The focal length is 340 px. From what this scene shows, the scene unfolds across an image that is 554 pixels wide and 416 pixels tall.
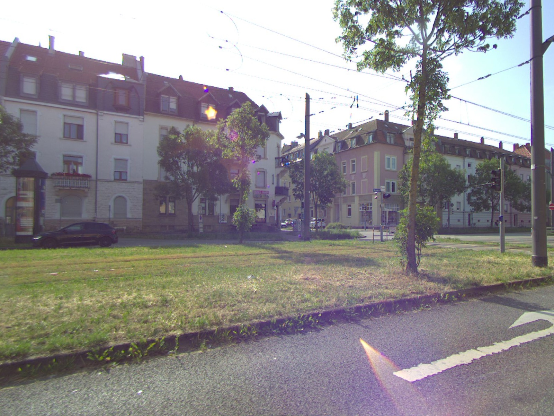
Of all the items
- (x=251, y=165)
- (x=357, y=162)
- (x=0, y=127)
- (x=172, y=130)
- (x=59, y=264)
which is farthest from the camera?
(x=357, y=162)

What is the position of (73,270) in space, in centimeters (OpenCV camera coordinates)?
(-480, 142, 815)

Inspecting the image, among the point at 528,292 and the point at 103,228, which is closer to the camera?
the point at 528,292

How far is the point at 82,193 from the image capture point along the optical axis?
106 ft

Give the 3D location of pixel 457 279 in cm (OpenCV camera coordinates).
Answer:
(357, 135, 663)

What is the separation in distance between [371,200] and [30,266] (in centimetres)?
4664

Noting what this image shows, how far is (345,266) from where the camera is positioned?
8.63 metres

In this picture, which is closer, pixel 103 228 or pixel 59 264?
pixel 59 264

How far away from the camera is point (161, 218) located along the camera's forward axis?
116 feet

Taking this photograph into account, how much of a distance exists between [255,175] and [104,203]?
54.2 feet

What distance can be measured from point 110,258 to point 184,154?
71.1 feet

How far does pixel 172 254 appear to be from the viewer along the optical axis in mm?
11461

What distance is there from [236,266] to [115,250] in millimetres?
6734

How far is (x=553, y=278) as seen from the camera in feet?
25.3

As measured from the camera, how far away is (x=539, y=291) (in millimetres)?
6526

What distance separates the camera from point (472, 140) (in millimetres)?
70113

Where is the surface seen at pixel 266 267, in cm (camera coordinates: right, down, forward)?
(-27, 144, 860)

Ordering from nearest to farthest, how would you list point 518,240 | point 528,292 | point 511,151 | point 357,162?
point 528,292 < point 518,240 < point 357,162 < point 511,151

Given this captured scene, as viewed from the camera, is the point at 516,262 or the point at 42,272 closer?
the point at 42,272

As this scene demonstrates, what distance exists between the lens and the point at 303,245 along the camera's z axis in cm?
1476

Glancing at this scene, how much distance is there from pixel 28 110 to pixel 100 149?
6303mm

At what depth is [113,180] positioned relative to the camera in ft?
109

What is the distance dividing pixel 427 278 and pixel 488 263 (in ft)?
10.5
